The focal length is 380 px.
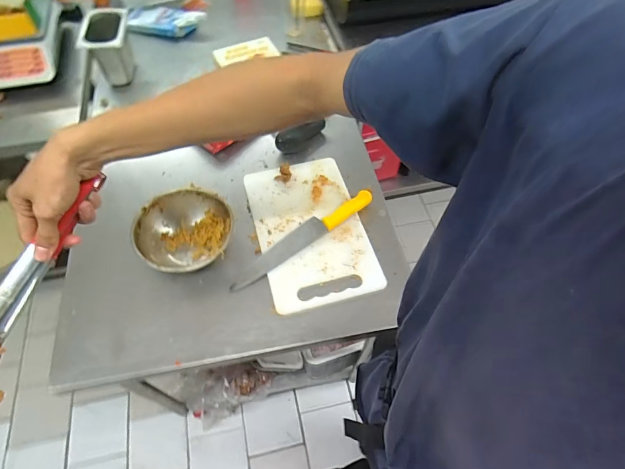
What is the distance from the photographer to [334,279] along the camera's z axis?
31.13 inches

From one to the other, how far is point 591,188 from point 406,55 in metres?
0.171

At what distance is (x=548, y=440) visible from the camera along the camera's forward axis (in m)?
0.231

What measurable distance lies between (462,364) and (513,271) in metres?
0.110

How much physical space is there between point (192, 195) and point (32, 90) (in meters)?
0.726

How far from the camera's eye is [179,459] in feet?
4.511

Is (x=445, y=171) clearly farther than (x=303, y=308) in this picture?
No

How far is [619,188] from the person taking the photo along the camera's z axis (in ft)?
0.627

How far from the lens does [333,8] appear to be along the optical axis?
1344 mm

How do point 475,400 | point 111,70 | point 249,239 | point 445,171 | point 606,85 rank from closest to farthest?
point 606,85 < point 475,400 < point 445,171 < point 249,239 < point 111,70

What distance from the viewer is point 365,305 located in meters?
0.768

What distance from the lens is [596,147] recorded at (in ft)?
0.670

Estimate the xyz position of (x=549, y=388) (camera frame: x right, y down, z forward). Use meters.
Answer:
(0.139, 0.090, 0.223)

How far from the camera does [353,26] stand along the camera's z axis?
1.251 meters

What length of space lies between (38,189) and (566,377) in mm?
479

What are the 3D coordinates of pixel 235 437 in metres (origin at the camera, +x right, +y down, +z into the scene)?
(-0.288, 0.758, 1.424)

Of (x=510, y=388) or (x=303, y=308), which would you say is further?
(x=303, y=308)

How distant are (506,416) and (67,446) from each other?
5.356ft

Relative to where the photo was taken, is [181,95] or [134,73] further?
[134,73]

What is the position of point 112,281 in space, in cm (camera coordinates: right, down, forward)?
(-40.1, 9.5, 76.2)

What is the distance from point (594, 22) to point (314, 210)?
0.700 m

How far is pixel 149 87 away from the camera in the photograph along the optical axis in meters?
1.196

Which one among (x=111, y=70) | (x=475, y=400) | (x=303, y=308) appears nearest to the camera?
(x=475, y=400)
